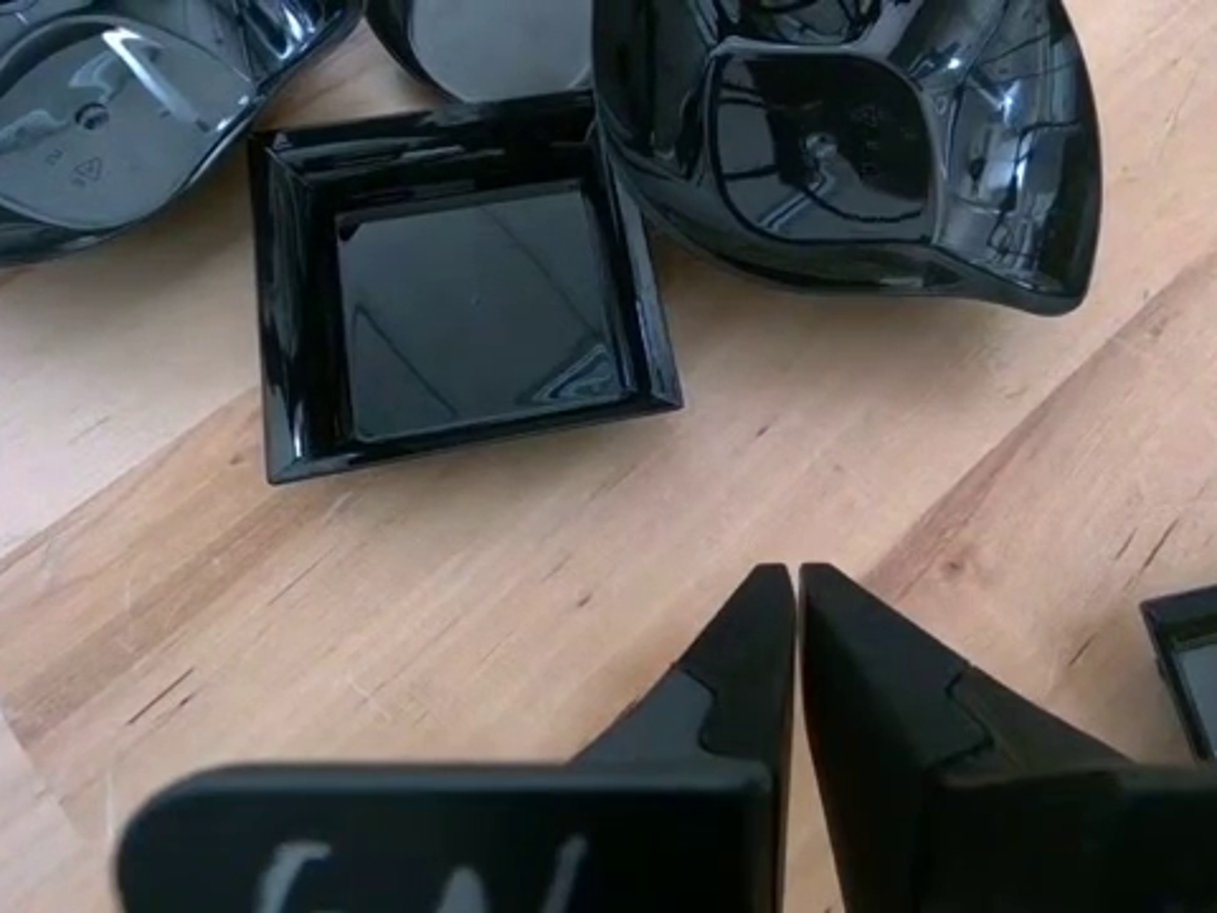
Ignore everything else; how wide is the small square plate near (467, 325)? I need it in millimetres. Roughly is fine.
About 63 mm
How far back from the lens is the small square plate near (467, 325)? I need it in millimetres. Roughly is fine.
About 143 mm
